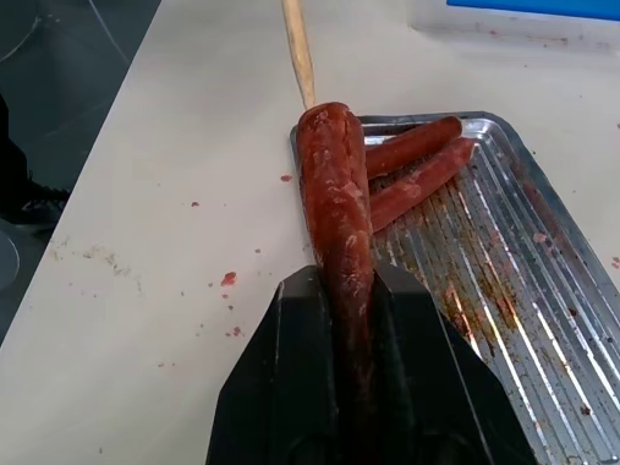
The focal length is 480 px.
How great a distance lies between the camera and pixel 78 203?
233 millimetres

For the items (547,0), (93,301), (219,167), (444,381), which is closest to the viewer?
(444,381)

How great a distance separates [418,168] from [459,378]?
191 mm

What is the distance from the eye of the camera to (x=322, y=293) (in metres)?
0.08

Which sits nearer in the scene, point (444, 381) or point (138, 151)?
point (444, 381)

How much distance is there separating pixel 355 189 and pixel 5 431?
6.08 inches

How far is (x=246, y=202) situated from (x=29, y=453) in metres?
0.14

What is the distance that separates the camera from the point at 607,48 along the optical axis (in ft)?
1.23

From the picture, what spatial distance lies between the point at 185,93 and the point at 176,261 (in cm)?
12.2

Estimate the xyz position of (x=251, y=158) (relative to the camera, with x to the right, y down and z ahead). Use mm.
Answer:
(-32, -40, 262)

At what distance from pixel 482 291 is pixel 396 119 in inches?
4.48

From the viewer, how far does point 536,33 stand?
361 millimetres

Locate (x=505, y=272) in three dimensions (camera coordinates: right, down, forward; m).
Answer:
(0.092, 0.019, 0.224)

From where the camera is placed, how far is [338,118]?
0.358 feet

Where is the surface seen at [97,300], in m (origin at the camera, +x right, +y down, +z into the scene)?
(-0.089, 0.029, 0.202)

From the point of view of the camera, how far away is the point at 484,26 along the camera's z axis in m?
0.35

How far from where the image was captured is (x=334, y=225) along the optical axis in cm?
8.9

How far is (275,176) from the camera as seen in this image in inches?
10.04

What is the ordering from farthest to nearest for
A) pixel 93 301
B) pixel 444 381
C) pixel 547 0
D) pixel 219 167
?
pixel 547 0 > pixel 219 167 > pixel 93 301 > pixel 444 381

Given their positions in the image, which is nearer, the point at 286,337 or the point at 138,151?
the point at 286,337

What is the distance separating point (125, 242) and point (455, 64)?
25.4 centimetres

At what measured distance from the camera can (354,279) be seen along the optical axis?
83mm

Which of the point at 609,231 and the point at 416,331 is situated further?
the point at 609,231
